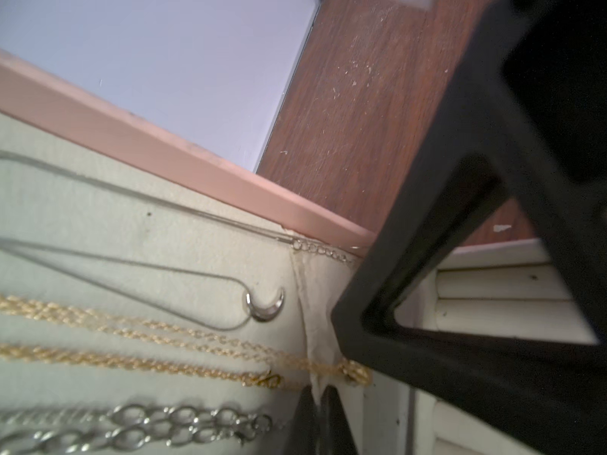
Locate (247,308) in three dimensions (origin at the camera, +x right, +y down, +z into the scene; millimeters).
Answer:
(-20, 28, 91)

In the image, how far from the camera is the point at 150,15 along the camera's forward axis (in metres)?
0.348

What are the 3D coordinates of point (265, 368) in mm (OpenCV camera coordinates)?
(-14, 48, 89)

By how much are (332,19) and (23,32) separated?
371 mm

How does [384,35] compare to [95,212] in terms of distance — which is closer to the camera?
[95,212]

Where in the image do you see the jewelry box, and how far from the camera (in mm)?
[169,151], 80 mm

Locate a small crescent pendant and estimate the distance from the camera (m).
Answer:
(265,309), 0.095 m

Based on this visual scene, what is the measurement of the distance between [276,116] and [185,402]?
416 mm

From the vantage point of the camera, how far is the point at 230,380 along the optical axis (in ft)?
0.271

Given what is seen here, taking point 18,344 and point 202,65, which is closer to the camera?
point 18,344

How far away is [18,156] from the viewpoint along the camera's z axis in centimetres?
7.2

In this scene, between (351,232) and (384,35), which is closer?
(351,232)

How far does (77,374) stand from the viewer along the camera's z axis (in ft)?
0.213

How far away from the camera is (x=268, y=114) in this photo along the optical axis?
45.3cm

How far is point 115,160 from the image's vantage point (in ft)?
0.268

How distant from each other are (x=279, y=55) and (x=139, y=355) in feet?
1.649

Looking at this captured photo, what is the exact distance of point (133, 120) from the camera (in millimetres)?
75

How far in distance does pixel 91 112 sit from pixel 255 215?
0.173 feet

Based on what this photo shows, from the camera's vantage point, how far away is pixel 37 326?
0.211 feet
